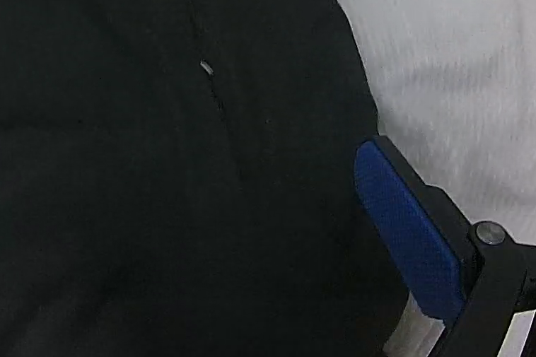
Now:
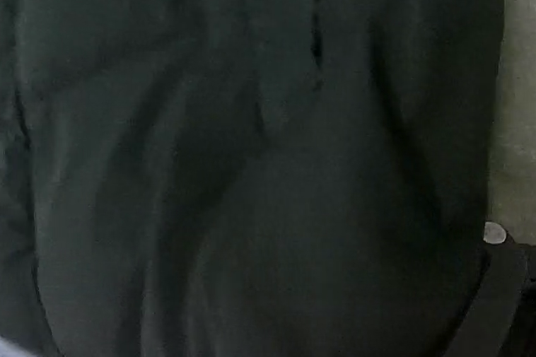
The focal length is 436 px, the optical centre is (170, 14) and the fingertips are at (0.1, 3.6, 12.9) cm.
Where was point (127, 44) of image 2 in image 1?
[34, 117]
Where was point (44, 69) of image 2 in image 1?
out of view
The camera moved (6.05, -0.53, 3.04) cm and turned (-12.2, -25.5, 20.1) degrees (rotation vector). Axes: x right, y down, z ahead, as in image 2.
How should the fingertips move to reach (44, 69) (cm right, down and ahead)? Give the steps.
In image 1: out of view, so can't triangulate
Depth by eye ≈ 25.3 cm
Right of the camera ≈ -7.6 cm
Down from the camera ≈ 3.3 cm
Offset = (right, down, depth) − fingertips = (-7.6, 3.3, 25.3) − (0.1, 3.6, 12.9) = (-7.7, -0.3, 12.4) cm
Would the fingertips close on that exact spot? no
